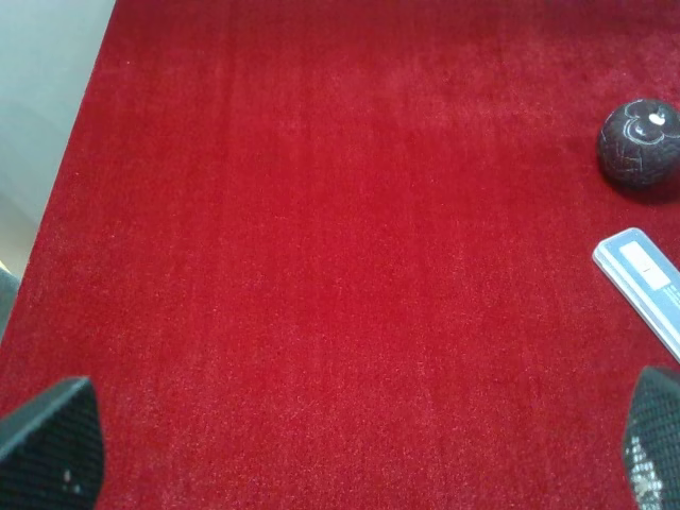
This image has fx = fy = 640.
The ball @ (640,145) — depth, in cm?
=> roughly 44.9 cm
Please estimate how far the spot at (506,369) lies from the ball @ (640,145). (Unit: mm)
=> roughly 186 mm
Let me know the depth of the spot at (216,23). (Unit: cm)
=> roughly 62.6 cm
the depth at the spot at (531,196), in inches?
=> roughly 19.2 in
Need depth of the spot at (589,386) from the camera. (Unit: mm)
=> roughly 391 mm
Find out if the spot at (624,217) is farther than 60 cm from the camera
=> no
